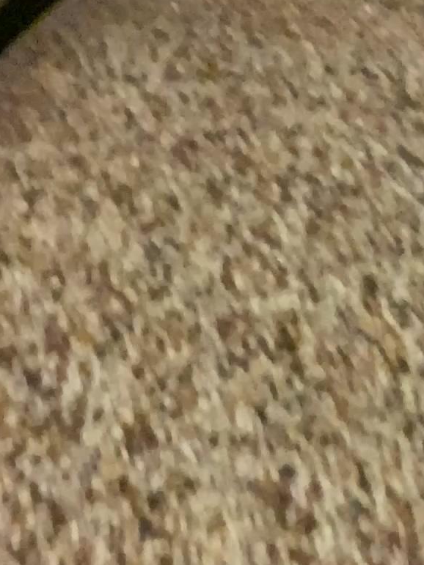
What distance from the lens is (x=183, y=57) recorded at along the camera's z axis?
2123mm

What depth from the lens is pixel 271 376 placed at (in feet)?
5.06

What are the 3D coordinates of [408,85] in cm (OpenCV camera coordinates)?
(32, -32, 192)

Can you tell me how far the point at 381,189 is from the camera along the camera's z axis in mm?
1758

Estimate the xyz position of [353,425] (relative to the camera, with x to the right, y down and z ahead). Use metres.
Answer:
(0.18, 0.18, 1.45)

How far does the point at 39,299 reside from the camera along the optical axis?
1.75 m

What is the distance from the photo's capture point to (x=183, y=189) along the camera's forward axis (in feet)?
6.10

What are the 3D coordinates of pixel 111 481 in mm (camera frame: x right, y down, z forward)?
(-124, 246, 1479)

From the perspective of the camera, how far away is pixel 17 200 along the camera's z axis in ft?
6.32

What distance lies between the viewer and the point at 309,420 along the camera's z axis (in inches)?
58.1

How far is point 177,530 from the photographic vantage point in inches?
55.3

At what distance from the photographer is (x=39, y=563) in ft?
4.64
